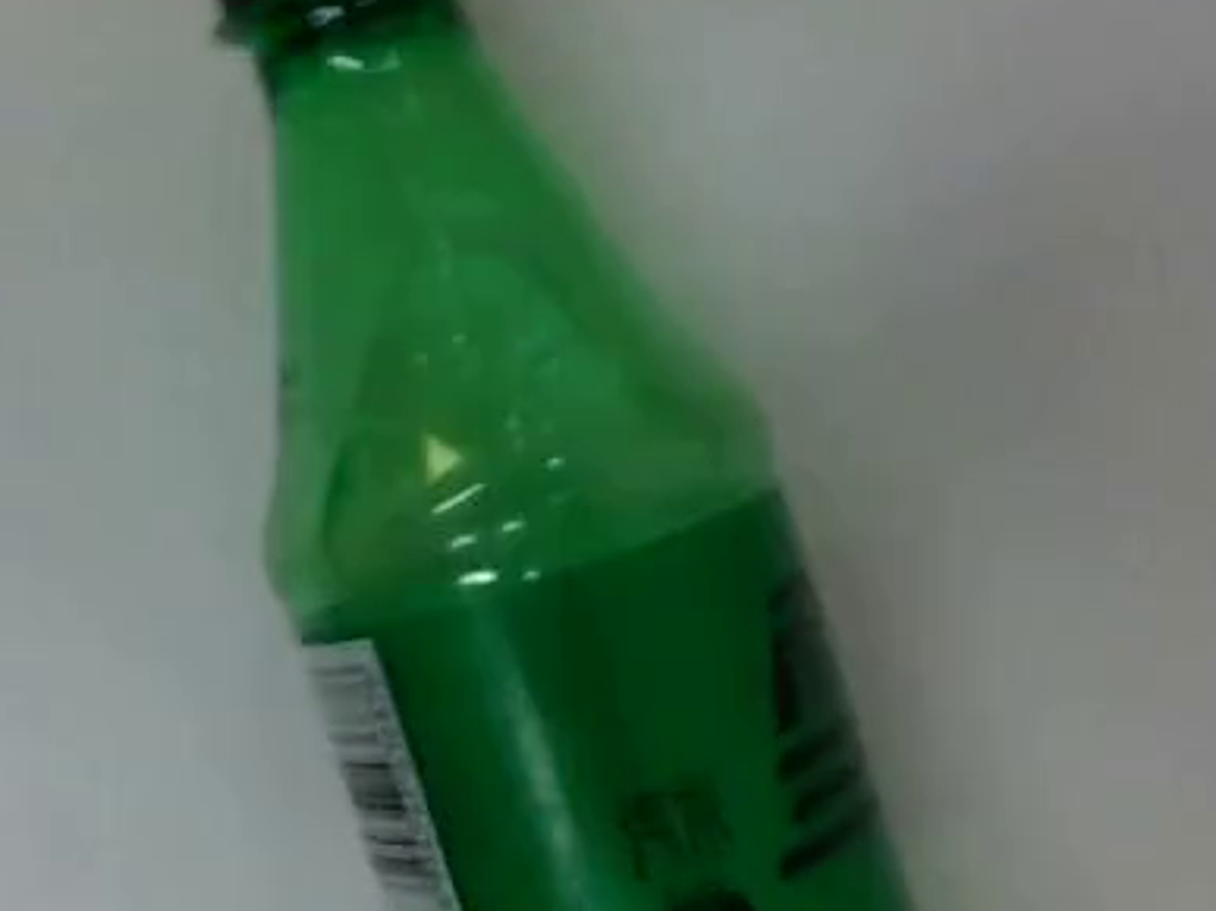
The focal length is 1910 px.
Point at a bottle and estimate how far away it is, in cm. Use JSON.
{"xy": [538, 573], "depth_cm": 20.0}
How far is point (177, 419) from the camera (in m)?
0.248
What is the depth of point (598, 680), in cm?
20.0
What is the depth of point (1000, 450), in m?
0.247
